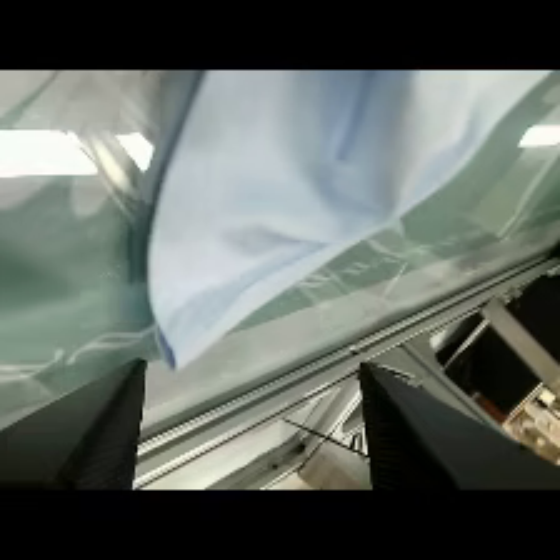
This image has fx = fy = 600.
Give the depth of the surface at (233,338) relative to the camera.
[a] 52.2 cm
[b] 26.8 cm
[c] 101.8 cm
b
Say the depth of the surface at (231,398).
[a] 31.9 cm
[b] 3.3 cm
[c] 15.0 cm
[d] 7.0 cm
a
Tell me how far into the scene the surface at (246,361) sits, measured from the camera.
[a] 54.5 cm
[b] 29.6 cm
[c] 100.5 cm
b
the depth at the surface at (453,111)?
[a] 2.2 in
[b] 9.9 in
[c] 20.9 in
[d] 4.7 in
b
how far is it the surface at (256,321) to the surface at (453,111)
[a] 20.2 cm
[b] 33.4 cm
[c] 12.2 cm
c
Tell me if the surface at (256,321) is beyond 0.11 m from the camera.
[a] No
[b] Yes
b
